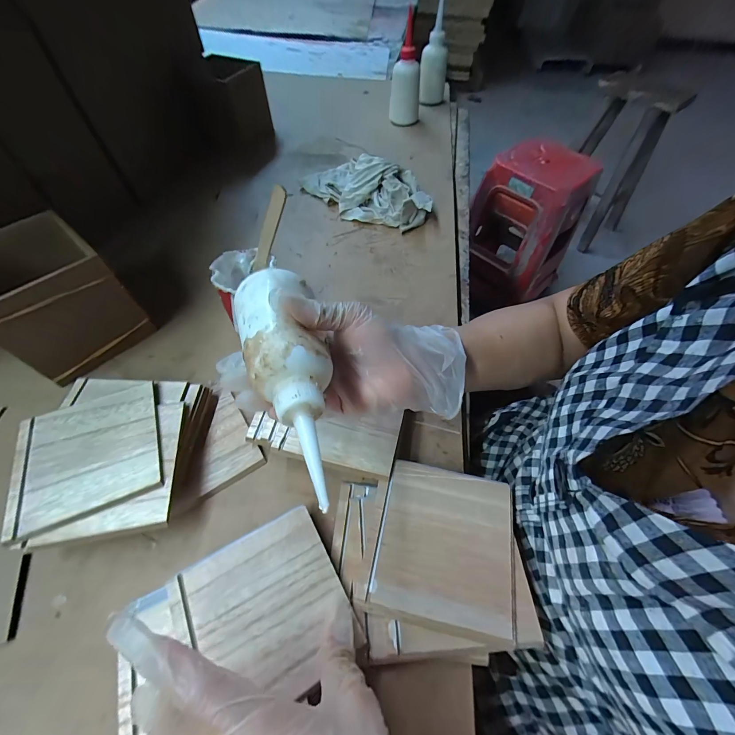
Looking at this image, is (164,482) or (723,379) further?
(164,482)

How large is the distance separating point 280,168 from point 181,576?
2.074ft

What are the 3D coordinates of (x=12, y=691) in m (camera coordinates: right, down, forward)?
(-0.238, 0.217, 0.220)

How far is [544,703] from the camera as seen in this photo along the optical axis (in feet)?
0.83

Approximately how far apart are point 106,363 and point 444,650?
0.42 metres

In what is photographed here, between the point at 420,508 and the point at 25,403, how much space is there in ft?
1.34

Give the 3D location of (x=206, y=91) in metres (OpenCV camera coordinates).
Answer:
(-0.255, -0.437, 0.520)

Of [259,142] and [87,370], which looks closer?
[87,370]

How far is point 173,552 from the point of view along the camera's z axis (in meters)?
0.27

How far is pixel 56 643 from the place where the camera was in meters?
0.24

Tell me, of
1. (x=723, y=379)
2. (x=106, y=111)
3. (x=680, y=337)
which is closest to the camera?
(x=723, y=379)

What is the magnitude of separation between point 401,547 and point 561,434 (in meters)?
0.14

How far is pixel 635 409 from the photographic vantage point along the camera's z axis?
175mm

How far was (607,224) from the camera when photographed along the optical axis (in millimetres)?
1770

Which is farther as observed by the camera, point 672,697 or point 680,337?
point 680,337

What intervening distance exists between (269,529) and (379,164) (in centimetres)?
51.3

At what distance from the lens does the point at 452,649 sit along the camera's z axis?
0.23 metres

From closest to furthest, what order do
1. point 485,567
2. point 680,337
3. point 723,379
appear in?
1. point 723,379
2. point 680,337
3. point 485,567

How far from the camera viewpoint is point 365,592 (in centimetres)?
23.5

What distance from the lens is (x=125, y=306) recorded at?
34.8cm

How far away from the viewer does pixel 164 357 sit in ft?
1.25

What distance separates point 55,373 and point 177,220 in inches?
12.07

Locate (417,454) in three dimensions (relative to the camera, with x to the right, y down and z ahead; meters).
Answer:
(0.048, 0.083, 0.314)
